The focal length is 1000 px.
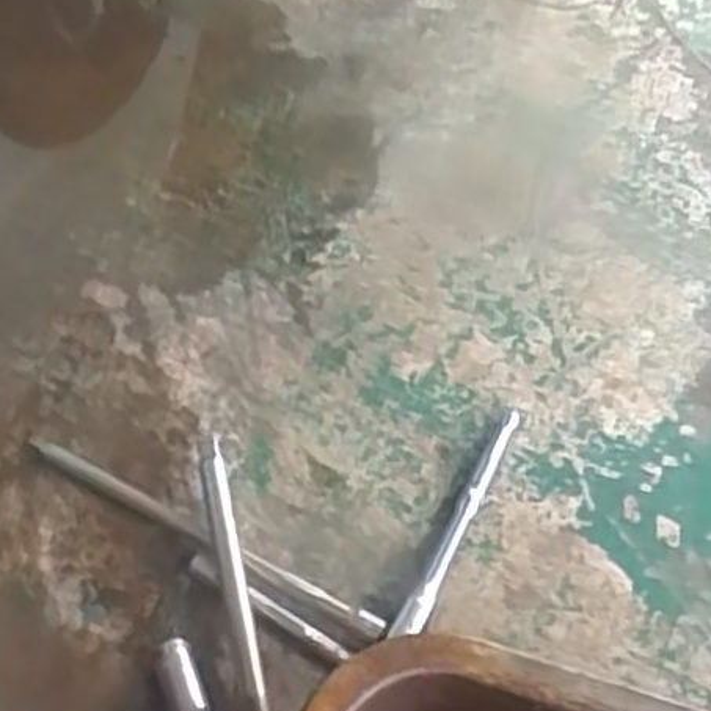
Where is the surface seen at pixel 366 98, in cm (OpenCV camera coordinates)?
(1.0, -22.5, 87.4)

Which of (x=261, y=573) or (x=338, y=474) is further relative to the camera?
(x=338, y=474)

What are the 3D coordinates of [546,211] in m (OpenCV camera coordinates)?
(0.154, -0.116, 0.797)

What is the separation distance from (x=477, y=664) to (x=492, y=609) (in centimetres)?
13.1

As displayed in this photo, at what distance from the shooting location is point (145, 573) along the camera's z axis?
1.898 feet

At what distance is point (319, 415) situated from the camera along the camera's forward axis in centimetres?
65.9

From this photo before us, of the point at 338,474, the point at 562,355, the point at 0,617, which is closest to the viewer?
the point at 0,617

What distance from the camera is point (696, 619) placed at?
1.918ft

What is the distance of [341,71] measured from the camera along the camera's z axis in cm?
88.5

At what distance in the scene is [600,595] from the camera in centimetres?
58.8

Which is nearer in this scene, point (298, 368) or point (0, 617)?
point (0, 617)

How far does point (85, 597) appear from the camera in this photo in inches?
22.41

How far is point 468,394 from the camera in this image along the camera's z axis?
0.68m

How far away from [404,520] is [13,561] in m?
0.23

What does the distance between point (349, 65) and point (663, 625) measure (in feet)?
1.80

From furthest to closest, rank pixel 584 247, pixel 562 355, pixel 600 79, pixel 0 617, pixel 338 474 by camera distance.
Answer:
pixel 600 79 > pixel 584 247 > pixel 562 355 > pixel 338 474 > pixel 0 617

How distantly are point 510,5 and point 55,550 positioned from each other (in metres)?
0.70

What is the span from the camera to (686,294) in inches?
29.62

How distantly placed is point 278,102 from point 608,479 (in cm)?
45.1

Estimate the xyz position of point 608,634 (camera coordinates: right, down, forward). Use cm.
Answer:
(14.7, 16.2, 57.6)

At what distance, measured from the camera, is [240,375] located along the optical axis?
2.247ft

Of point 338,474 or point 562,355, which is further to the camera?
point 562,355

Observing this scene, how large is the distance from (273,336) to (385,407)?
3.89 inches
